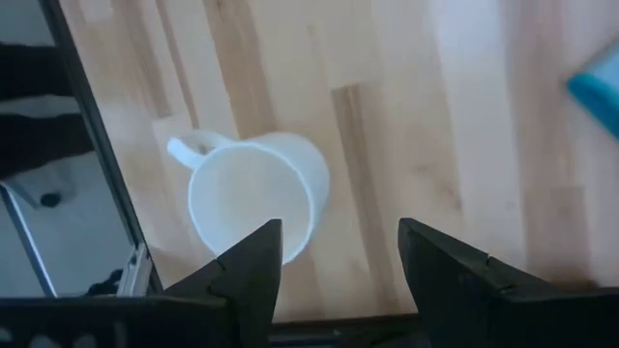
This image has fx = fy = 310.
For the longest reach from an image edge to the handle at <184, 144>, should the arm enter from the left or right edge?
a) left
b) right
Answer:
b
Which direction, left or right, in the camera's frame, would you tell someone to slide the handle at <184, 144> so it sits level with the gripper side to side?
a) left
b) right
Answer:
b
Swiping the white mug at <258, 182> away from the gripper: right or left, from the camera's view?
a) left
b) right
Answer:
a
